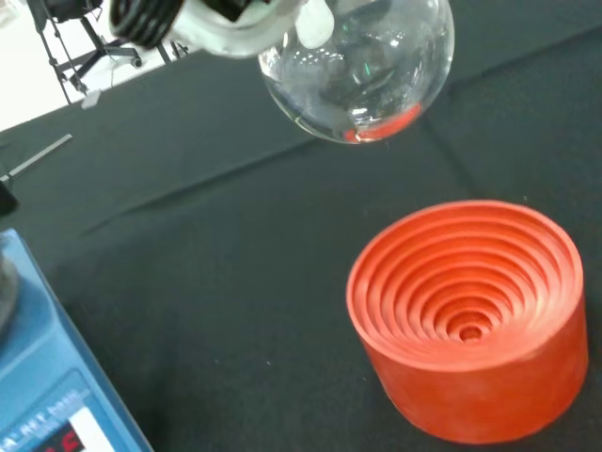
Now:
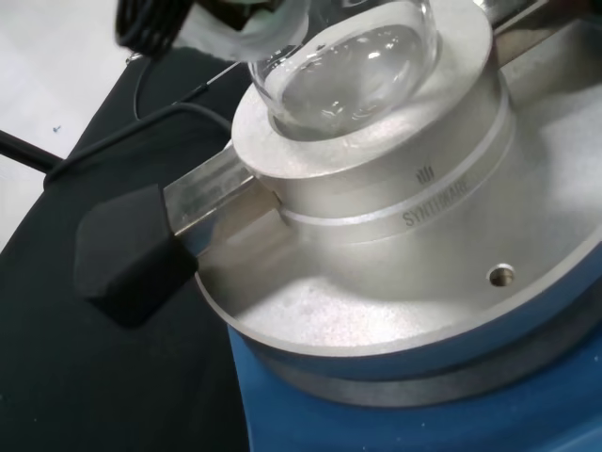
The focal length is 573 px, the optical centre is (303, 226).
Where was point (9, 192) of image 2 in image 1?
out of view
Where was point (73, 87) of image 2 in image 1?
out of view
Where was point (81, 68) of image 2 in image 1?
out of view
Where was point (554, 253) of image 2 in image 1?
out of view
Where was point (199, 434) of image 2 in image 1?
out of view
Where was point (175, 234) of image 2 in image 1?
out of view
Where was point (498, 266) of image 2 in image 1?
out of view
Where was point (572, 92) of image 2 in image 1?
out of view
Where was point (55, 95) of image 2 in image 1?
out of view
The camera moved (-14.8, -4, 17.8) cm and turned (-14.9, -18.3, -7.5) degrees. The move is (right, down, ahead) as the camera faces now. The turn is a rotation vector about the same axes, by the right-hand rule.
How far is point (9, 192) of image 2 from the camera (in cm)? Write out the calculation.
In image 1: out of view, so can't triangulate
Estimated depth: about 206.5 cm
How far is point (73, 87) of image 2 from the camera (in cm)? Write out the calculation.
In image 1: out of view, so can't triangulate
Estimated depth: about 260.2 cm
